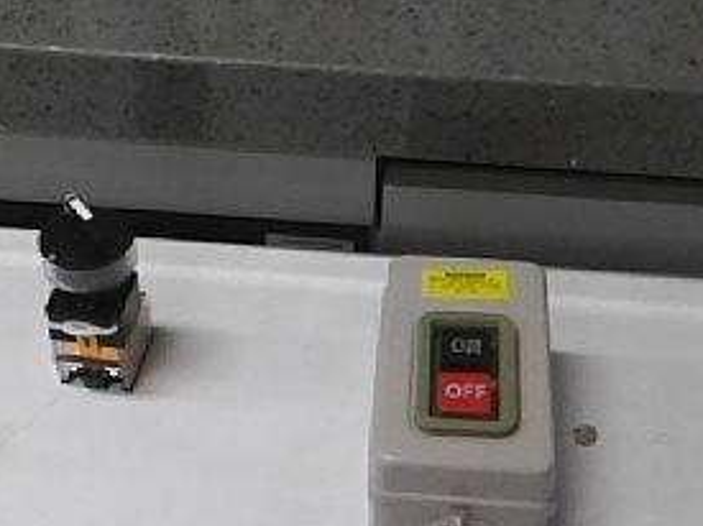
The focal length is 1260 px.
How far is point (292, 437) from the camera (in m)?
0.465
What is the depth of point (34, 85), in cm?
49.5
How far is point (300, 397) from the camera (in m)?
0.479
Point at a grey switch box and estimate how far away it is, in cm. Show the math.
Position in the image: (463, 440)
Opposite edges: (374, 412), (550, 412)
Apparent size = 550 - 374 = 176 px
Actual size ≈ 5.6 cm
Depth = focal length × actual size / apparent size = 1260 × 5.6 / 176 = 40.1 cm
